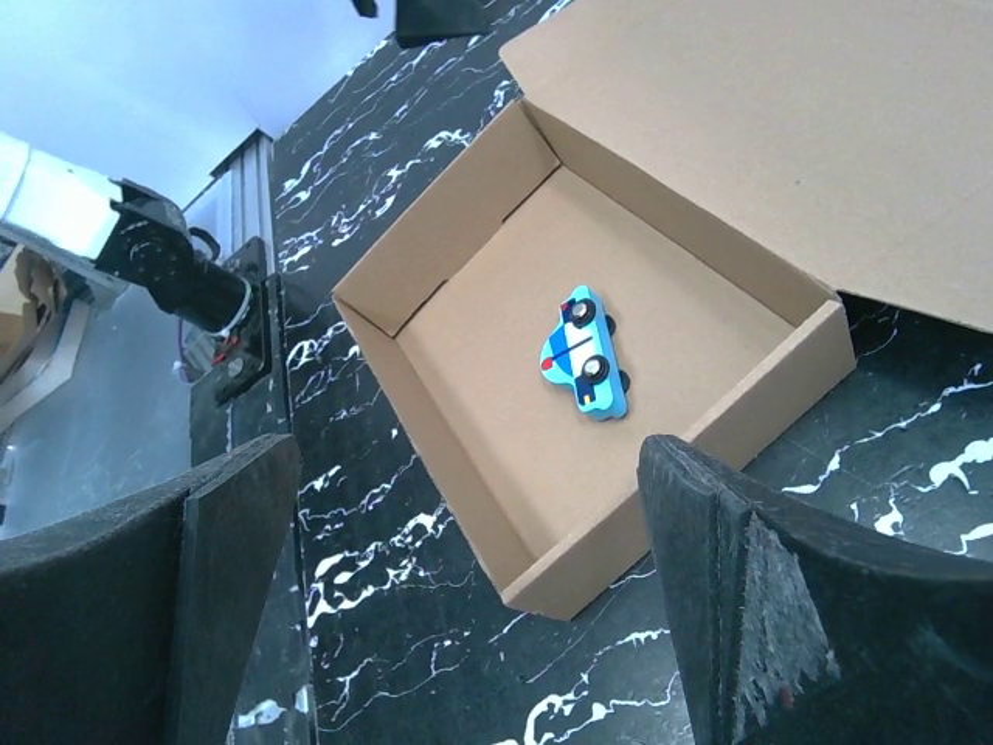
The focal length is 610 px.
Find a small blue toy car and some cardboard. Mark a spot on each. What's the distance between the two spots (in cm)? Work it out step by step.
Small blue toy car: at (577, 353), depth ~ 33.8 cm
Cardboard: at (733, 340), depth ~ 31.1 cm
Gap in the image plane ~ 7.6 cm
Depth gap = 33.8 - 31.1 = 2.7 cm
Straight-line distance = sqrt(gap in the image plane**2 + depth gap**2) = sqrt(7.6**2 + 2.7**2) = 8.1 cm
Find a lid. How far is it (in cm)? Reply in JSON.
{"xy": [826, 124], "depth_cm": 28.4}
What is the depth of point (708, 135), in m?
0.310
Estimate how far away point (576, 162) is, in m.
0.406
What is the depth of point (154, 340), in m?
0.716
